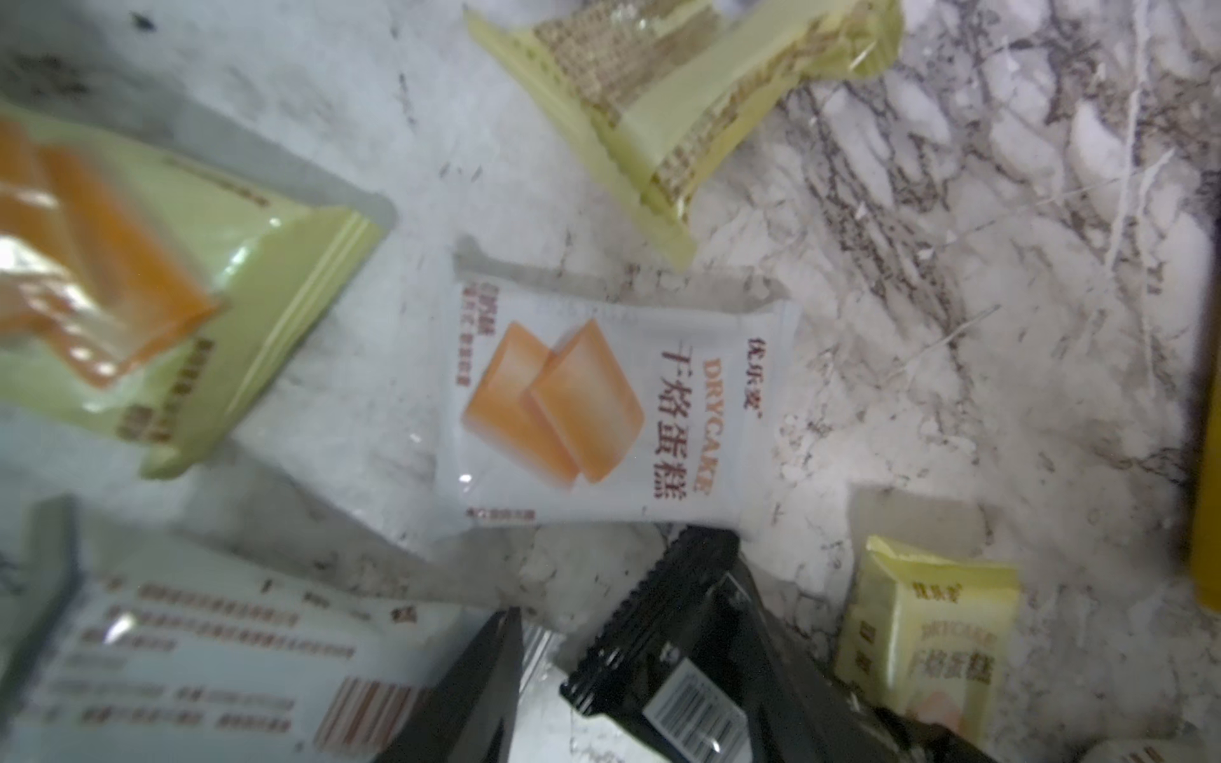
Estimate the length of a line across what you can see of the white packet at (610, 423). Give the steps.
Real size ≈ 3.9 cm
Edge pixels: (602, 520), (621, 305)
Size in pixels = √((621 - 602)² + (520 - 305)²) = 216 px
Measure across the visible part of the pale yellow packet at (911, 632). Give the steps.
Real size ≈ 4.3 cm
Edge pixels: (847, 615), (1005, 658)
Size in pixels = √((1005 - 847)² + (658 - 615)²) = 164 px
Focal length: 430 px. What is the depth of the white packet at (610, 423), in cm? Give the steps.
Depth = focal length · real size / size in pixels = 430 · 3.9 / 216 = 7.8 cm
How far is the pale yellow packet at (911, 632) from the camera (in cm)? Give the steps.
Depth = focal length · real size / size in pixels = 430 · 4.3 / 164 = 11.3 cm
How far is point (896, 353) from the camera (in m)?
0.12
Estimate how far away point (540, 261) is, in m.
0.09
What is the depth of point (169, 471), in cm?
6.7
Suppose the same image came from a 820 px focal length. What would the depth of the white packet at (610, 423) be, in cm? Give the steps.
Depth = focal length · real size / size in pixels = 820 · 3.9 / 216 = 14.8 cm
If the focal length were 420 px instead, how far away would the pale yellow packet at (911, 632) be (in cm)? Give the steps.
Depth = focal length · real size / size in pixels = 420 · 4.3 / 164 = 11.0 cm
